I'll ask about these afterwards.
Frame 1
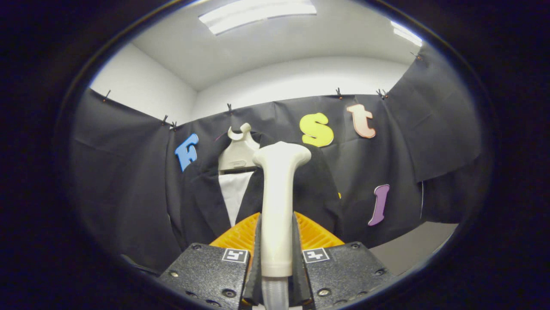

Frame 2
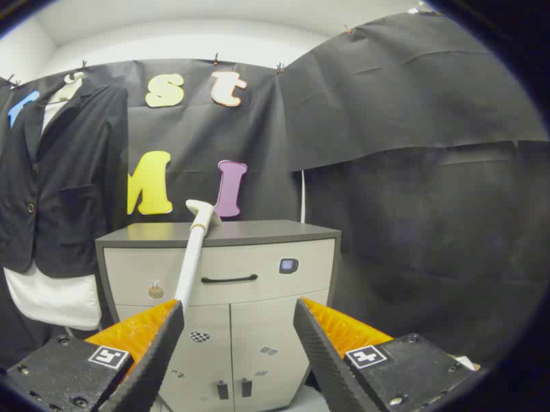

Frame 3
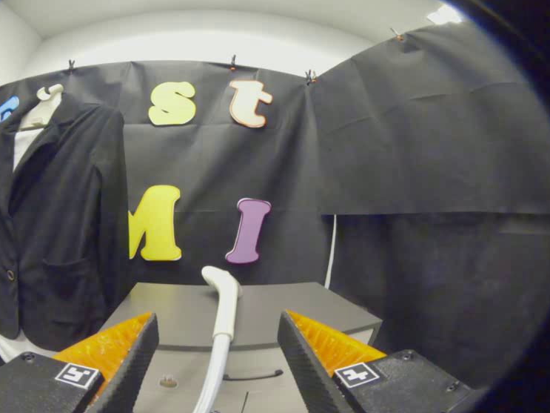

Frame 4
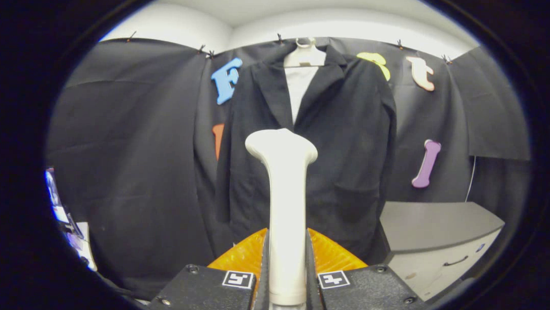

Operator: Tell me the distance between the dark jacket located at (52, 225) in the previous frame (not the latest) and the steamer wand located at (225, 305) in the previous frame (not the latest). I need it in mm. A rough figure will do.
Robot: ~359 millimetres
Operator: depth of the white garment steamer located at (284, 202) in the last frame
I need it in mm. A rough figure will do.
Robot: Approximately 127 millimetres.
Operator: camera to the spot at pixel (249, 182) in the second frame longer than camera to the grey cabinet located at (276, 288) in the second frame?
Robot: yes
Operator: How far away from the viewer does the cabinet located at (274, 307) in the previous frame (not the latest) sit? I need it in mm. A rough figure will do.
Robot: Approximately 467 millimetres.
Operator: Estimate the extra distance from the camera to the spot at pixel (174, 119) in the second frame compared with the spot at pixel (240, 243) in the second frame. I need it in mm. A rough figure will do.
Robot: The spot at pixel (174, 119) in the second frame sits 475 millimetres further back.
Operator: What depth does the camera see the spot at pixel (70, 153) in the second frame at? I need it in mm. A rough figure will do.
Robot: Estimated at 330 millimetres.
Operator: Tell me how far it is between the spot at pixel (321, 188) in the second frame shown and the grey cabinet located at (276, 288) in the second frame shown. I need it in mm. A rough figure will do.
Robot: Straight line: 610 millimetres.
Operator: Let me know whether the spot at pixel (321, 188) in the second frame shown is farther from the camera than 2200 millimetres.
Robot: no
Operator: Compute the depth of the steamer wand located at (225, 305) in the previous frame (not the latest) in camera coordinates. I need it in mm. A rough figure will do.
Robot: The steamer wand located at (225, 305) in the previous frame (not the latest) sits about 368 millimetres away.
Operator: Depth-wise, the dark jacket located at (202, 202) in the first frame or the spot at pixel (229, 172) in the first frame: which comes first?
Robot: The dark jacket located at (202, 202) in the first frame sits closer.
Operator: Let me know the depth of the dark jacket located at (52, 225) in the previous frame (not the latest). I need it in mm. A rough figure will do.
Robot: Close to 282 millimetres.
